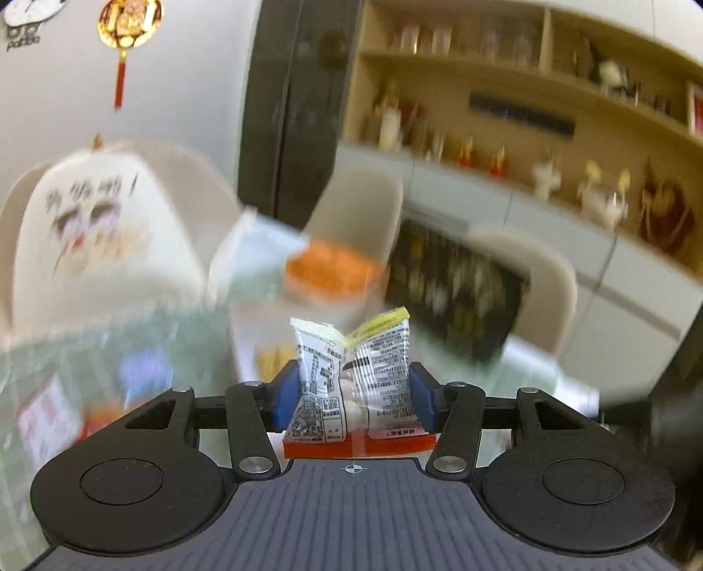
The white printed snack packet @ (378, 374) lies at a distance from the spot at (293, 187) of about 67.2 in.
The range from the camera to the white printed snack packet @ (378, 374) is 5.3 in.
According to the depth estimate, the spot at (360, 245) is 51.4 in from the camera.
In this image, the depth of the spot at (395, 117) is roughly 51.1 in.
